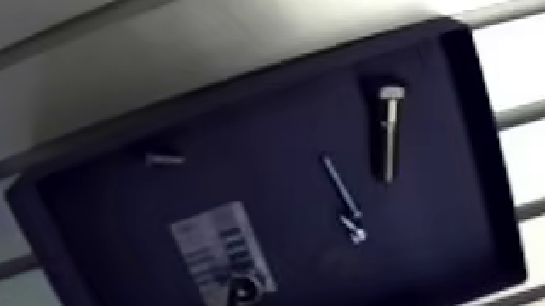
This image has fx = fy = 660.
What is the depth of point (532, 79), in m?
0.284
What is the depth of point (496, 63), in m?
0.281
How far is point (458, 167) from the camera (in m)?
0.295
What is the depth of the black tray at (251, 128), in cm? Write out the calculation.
Real size ≈ 20.9 cm
Opposite edges: (54, 285), (500, 154)
Size in the image = sqrt((500 - 54)^2 + (285 - 154)^2) = 465 px
Distance = focal length * real size / size in the image = 660 * 20.9 / 465 = 29.7 cm
